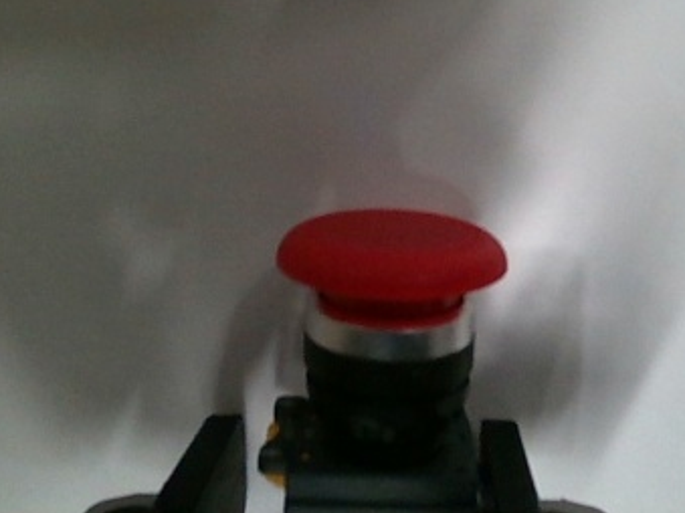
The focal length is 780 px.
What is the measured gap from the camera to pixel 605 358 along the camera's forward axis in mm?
156

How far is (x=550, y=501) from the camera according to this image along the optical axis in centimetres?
12.9

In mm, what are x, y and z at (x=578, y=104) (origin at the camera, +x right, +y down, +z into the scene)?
(46, -29, 146)

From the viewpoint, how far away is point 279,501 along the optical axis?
16.8 centimetres

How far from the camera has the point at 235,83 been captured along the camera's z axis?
0.493 ft

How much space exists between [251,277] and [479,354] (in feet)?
0.158

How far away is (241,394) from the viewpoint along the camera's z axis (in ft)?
0.536

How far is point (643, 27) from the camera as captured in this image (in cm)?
14.1

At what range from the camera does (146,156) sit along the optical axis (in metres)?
0.155

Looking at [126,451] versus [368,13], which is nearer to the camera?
[368,13]

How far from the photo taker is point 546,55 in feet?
0.473

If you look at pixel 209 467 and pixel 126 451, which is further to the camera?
pixel 126 451

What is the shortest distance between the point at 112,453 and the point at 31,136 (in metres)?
0.066

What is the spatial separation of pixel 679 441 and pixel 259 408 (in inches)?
3.38

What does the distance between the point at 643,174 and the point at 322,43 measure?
0.221ft

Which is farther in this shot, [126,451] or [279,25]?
[126,451]

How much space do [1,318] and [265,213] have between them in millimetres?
57

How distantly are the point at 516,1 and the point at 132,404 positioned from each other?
111 millimetres

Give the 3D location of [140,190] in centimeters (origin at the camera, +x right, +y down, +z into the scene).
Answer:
(-3.9, -1.3, 15.6)

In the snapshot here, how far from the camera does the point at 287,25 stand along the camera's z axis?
0.482ft

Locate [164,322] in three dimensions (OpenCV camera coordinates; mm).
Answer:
(-35, 13, 162)
